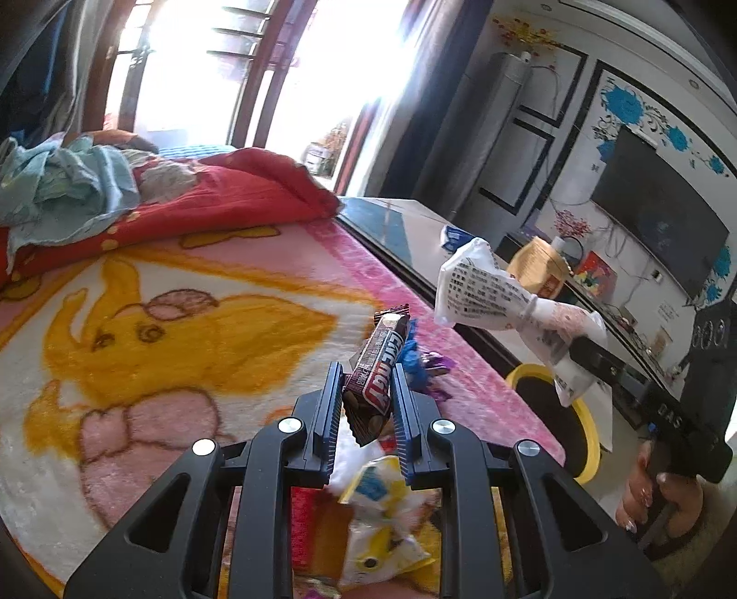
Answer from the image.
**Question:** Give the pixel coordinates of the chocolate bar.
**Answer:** (376, 378)

